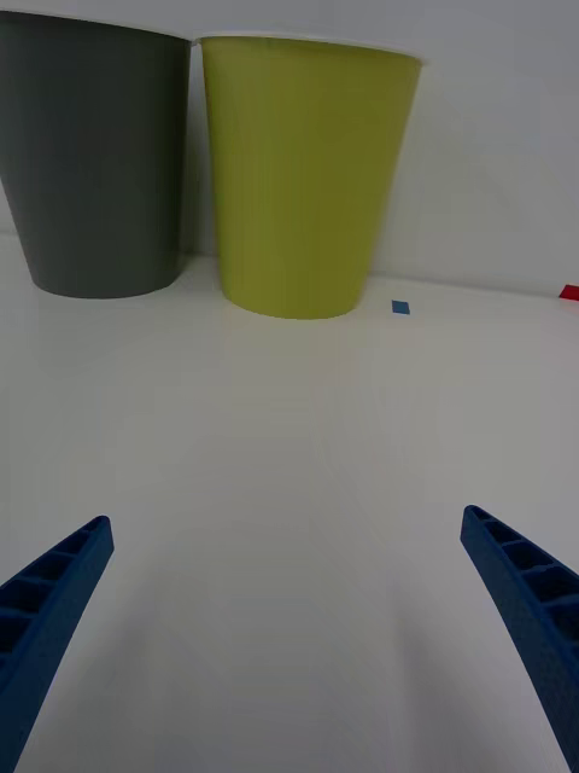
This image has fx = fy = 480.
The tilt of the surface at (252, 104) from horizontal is 84°.
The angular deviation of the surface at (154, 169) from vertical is 7°.
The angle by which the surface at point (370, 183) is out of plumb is 5°.
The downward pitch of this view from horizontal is 31°.
